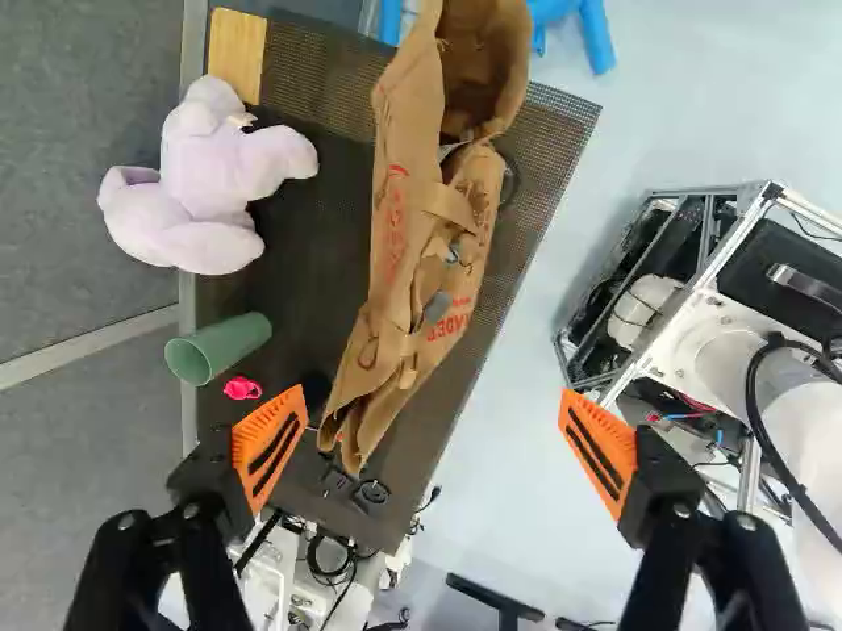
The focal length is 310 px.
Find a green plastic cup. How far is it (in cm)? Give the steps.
Position in the image: (217, 349)
Endpoints: (212, 325), (228, 368)
Apparent size = sqrt((228 - 212)^2 + (368 - 325)^2) = 46 px
Actual size ≈ 8.2 cm
Depth = focal length * actual size / apparent size = 310 * 8.2 / 46 = 55.3 cm
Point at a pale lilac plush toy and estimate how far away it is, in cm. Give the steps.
Position in the image: (211, 178)
Endpoints: (150, 263), (252, 114)
Apparent size = sqrt((252 - 150)^2 + (263 - 114)^2) = 181 px
Actual size ≈ 25.8 cm
Depth = focal length * actual size / apparent size = 310 * 25.8 / 181 = 44.2 cm
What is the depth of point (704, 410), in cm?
69.9
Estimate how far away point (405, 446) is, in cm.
70.4
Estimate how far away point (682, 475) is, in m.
0.11
